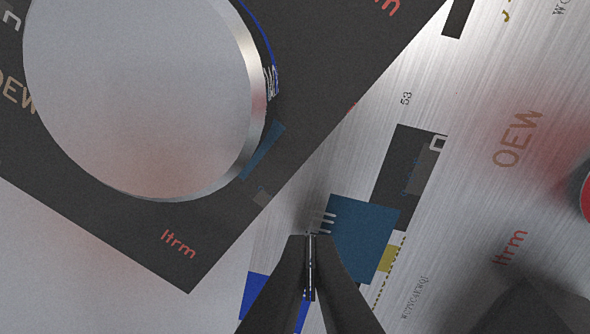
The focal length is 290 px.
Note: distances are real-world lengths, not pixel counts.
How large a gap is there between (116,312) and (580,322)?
26.7 centimetres

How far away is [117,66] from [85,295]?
18.0cm

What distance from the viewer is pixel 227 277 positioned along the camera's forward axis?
18.3cm

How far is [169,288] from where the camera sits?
191 mm

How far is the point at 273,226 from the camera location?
16.5cm

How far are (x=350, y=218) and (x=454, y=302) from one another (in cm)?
8.4

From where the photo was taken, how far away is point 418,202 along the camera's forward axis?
0.495 feet

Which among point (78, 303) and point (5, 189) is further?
point (78, 303)

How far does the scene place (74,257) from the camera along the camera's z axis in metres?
0.189

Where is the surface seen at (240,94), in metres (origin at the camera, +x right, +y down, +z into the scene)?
(-0.017, -0.023, 0.094)

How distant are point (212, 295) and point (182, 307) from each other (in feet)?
0.080

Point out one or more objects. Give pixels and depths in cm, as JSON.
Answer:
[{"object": "can", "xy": [150, 81], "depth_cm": 9.5}, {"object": "book", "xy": [316, 92], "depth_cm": 12.6}]

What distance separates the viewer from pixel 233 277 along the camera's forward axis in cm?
18.2

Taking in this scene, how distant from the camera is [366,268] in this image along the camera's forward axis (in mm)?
169

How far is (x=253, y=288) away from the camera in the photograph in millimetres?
183

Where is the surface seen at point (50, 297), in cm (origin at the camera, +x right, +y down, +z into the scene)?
(-16.8, 9.0, 20.5)
